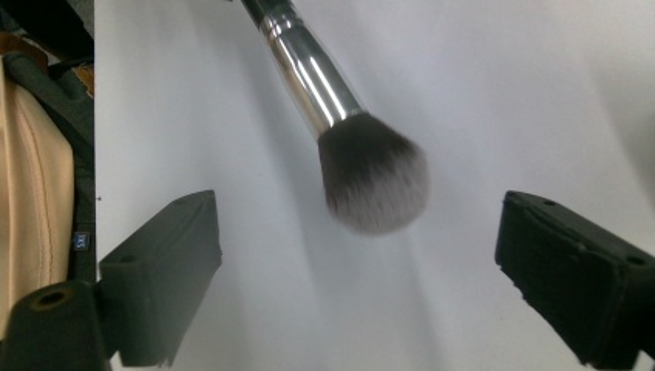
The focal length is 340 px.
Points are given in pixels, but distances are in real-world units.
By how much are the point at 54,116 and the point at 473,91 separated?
316 mm

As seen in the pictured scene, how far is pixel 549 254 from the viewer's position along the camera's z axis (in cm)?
7.4

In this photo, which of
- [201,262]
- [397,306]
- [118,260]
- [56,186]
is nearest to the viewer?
[118,260]

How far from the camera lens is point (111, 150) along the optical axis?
0.623ft

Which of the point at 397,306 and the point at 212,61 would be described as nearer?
the point at 397,306

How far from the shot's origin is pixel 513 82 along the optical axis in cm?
18.5

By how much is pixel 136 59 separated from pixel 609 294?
24.0cm

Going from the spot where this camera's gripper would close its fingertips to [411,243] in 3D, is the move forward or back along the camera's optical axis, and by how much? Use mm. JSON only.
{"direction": "forward", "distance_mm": 57}

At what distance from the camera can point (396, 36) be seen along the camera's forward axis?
0.641 ft

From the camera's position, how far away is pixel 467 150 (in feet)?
0.584

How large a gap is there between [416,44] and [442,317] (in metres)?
0.149

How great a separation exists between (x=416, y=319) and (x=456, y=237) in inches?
1.77

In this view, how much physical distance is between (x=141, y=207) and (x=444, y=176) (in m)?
0.163

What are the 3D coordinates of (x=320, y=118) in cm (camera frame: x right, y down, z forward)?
(-0.2, -2.2, 10.9)

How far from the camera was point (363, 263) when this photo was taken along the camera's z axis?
6.64 inches

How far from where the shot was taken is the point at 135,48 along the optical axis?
0.205m

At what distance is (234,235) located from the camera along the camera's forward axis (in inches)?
6.90

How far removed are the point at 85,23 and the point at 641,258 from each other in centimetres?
50.5

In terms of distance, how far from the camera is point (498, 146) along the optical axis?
17.7 centimetres

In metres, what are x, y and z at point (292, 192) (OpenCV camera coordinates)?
(-0.018, 0.004, 0.179)

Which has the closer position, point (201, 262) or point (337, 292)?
point (201, 262)

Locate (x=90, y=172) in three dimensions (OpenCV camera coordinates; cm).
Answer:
(-17.8, -0.9, 25.1)

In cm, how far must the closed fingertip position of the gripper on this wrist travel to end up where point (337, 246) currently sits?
6.4

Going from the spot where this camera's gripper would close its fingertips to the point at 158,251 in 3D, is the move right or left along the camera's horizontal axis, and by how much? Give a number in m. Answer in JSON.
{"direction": "left", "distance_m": 0.042}

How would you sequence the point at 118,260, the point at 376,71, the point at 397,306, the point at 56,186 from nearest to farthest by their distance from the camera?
the point at 118,260 → the point at 397,306 → the point at 376,71 → the point at 56,186

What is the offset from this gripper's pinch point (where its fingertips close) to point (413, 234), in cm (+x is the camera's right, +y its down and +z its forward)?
(3.5, 1.9, 5.8)

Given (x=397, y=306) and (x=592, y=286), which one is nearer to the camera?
(x=592, y=286)
